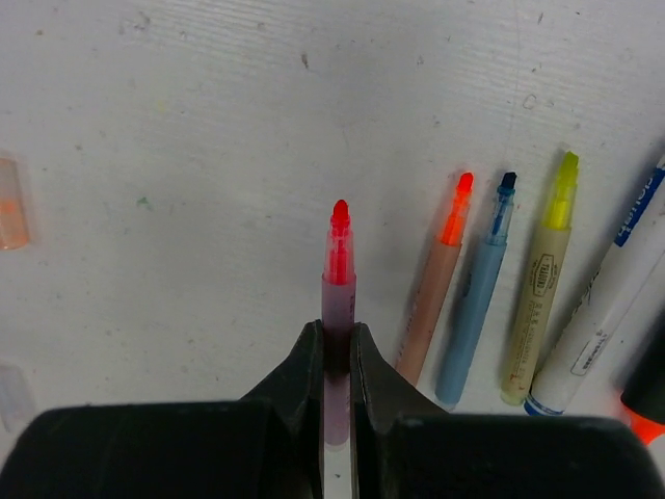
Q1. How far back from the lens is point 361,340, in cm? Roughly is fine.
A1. 13 cm

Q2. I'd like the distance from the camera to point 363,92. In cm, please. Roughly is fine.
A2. 14 cm

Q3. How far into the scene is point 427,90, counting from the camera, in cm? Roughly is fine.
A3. 14 cm

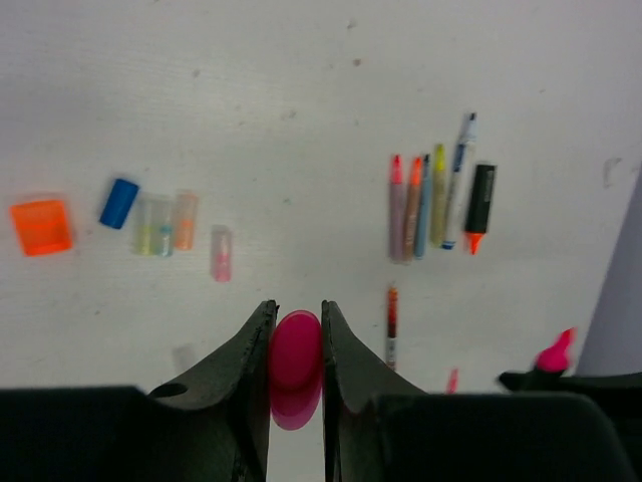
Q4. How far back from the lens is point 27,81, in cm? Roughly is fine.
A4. 22 cm

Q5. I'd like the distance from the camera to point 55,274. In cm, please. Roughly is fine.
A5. 25 cm

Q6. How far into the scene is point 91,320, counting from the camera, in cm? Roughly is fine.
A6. 27 cm

